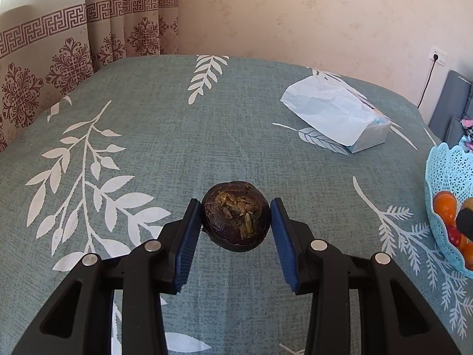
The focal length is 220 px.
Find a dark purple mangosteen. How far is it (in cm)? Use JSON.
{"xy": [235, 216], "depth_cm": 10.6}
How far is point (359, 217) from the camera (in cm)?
19.0
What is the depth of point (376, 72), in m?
0.971
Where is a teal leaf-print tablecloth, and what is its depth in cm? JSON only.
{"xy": [153, 134], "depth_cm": 26.1}
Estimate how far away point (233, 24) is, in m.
0.912
